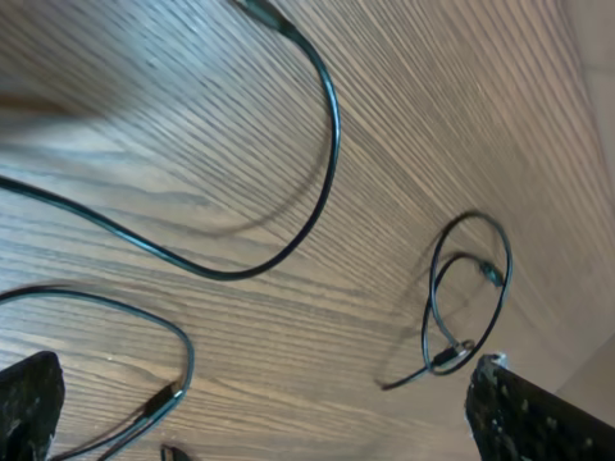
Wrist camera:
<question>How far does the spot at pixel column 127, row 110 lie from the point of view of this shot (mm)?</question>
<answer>190 millimeters</answer>
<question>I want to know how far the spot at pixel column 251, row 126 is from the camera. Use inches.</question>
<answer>9.0 inches</answer>
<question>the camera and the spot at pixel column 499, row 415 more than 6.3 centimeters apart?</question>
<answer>yes</answer>
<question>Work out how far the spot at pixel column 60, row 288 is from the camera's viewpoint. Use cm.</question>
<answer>21.6 centimeters</answer>
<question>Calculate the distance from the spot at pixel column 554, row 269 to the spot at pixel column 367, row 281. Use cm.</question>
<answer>32.8 centimeters</answer>
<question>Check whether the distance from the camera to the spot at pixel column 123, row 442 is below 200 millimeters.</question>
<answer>no</answer>
